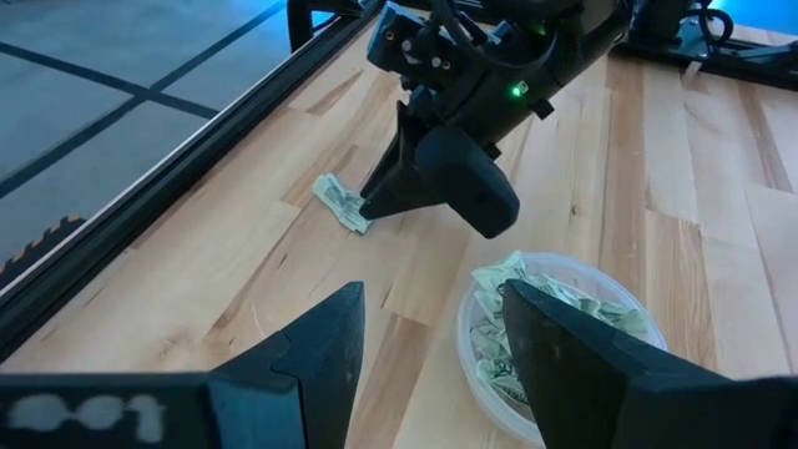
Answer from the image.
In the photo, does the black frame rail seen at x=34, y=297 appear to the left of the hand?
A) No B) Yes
B
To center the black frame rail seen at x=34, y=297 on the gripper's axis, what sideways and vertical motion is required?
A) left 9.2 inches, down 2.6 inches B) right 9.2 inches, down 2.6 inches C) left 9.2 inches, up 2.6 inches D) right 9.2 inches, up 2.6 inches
A
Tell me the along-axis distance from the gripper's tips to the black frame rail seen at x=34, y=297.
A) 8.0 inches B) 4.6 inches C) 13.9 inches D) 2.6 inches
B
